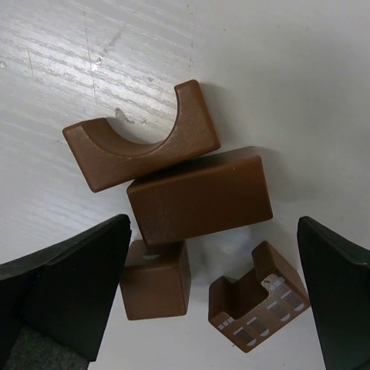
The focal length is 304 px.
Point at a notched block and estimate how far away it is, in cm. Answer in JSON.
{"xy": [258, 306], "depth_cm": 14.7}
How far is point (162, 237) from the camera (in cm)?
13.6
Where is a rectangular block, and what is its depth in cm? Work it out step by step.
Location: (200, 196)
Endpoints: (133, 212), (265, 181)
Size in pixels = sqrt((265 - 133)^2 + (212 - 181)^2) = 136 px
Real size ≈ 5.9 cm
Depth = focal length * real size / size in pixels = 304 * 5.9 / 136 = 13.2 cm
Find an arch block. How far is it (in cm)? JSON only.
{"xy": [149, 161], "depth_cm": 12.7}
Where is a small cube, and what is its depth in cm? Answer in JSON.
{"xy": [155, 279], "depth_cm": 14.1}
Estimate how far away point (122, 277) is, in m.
0.141
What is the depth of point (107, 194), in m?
0.160
